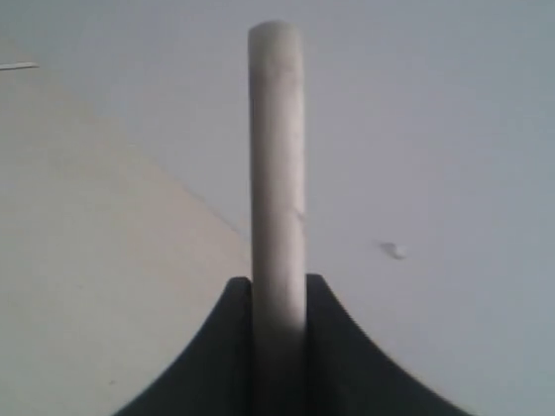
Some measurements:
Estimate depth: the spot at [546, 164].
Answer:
Maybe 45.2 centimeters.
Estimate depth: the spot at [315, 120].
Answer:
Maybe 52.9 centimeters.
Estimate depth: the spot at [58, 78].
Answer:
Maybe 65.0 centimeters.
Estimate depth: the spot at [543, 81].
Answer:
Maybe 43.0 centimeters.
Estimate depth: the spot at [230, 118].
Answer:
Maybe 57.1 centimeters.
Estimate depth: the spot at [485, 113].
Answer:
Maybe 45.8 centimeters.
